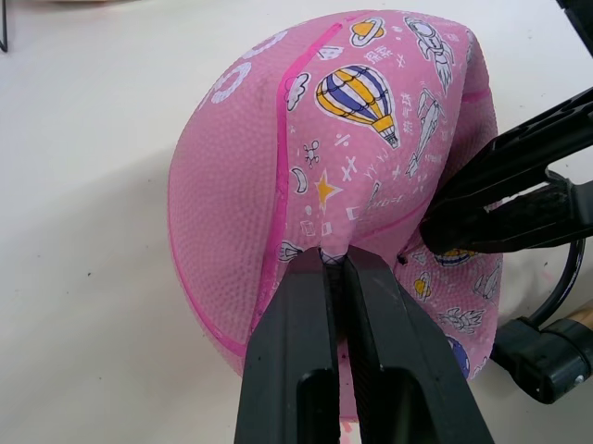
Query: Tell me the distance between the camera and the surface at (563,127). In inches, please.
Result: Roughly 5.2 in.
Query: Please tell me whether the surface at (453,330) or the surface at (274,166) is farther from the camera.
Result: The surface at (453,330) is further.
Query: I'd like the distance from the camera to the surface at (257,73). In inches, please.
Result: Estimated at 4.3 in.
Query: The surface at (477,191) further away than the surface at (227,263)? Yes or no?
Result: yes
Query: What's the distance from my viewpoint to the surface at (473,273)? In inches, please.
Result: 6.5 in from the camera.
